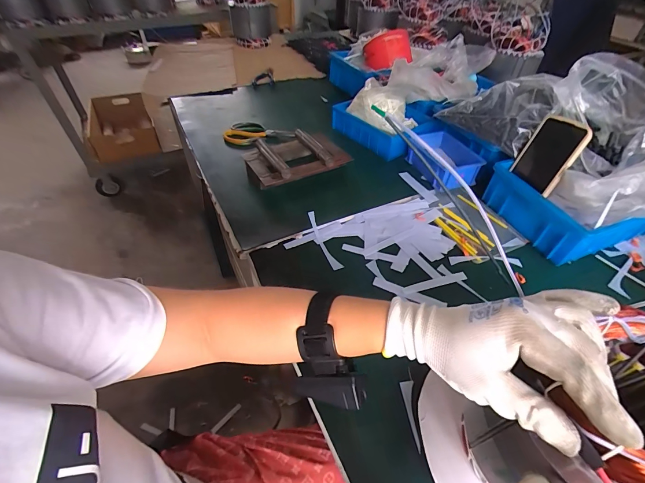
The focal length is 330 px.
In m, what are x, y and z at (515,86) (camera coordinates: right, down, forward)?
(0.374, -0.301, 0.633)

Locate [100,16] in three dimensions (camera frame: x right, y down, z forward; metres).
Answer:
(-0.955, -0.968, 1.404)

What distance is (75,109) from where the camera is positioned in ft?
6.662

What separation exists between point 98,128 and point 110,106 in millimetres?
168

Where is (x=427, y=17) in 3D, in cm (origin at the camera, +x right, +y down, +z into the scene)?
(36.5, -77.7, 113.2)

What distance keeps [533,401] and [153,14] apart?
5.948 feet

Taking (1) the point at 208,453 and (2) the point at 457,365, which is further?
(1) the point at 208,453

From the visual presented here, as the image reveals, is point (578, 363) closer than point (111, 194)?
Yes

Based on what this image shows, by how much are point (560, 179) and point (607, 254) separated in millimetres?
158

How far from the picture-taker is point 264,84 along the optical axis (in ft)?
3.489

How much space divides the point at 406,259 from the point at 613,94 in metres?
0.481

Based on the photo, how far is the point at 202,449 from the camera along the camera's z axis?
487 millimetres

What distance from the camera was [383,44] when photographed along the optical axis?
0.889m

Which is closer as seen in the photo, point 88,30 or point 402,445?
point 402,445

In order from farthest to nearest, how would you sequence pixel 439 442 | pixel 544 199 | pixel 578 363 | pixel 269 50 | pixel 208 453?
pixel 269 50 → pixel 544 199 → pixel 208 453 → pixel 439 442 → pixel 578 363

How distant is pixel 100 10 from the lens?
54.30 inches

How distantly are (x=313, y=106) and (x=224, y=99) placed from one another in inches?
10.71

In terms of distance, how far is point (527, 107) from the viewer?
593mm

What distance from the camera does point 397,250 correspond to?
1.798 feet

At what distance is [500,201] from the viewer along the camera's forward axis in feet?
1.963

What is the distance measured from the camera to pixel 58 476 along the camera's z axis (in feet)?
0.594

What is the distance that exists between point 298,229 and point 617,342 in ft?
1.377

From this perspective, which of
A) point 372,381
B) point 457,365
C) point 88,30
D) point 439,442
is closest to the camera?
point 457,365
